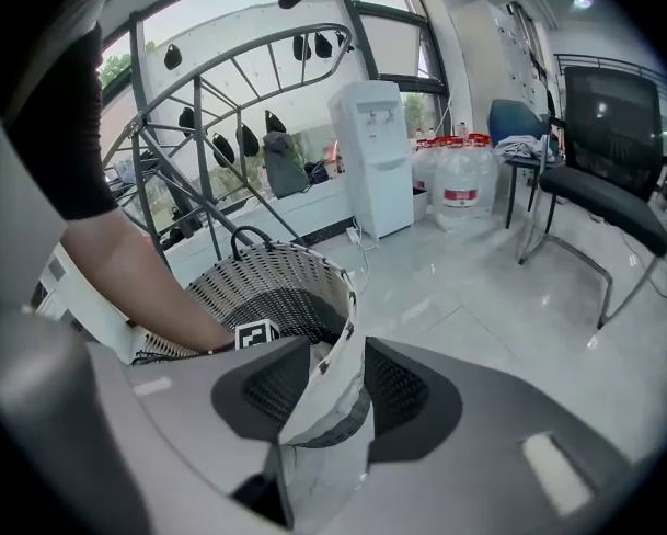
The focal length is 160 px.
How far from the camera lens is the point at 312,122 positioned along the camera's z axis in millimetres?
981

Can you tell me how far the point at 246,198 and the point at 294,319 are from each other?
1.066 m

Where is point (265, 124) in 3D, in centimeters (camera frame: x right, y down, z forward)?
(-49.6, -100.3, 89.9)

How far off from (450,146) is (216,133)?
1.503 meters

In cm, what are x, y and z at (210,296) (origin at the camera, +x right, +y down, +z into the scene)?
(-31.2, 7.7, 37.1)

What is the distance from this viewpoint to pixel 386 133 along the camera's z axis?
0.635 metres

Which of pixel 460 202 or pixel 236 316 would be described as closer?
pixel 236 316

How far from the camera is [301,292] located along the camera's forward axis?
0.404 m

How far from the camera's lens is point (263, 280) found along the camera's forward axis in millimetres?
416

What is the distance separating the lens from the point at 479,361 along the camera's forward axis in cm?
34.9

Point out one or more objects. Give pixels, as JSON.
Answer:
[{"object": "office chair", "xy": [608, 148]}, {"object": "water dispenser", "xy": [372, 148]}]

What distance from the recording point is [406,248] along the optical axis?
2.734ft

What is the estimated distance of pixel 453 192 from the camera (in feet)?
2.330

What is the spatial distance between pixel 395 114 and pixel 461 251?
0.755m

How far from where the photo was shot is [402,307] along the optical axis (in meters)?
0.584

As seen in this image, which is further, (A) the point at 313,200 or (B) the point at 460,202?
(A) the point at 313,200

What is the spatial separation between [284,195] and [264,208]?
5.62 inches

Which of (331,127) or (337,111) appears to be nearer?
(337,111)
